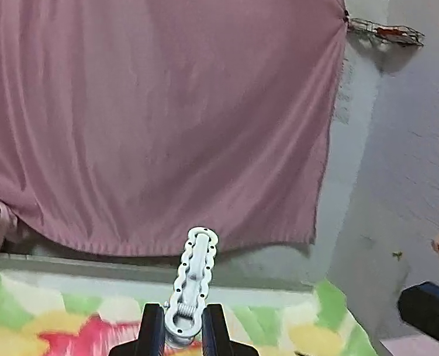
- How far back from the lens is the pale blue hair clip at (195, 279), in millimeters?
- Maybe 141 millimeters.
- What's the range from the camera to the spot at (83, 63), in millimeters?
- That's 1116 millimeters.
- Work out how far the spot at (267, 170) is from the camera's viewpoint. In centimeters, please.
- Approximately 136.9 centimeters.
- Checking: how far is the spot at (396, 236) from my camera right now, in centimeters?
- Somewhere near 127.7 centimeters.
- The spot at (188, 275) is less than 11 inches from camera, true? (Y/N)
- Y
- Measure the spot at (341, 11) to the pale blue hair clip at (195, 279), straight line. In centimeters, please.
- It's about 147.5 centimeters.
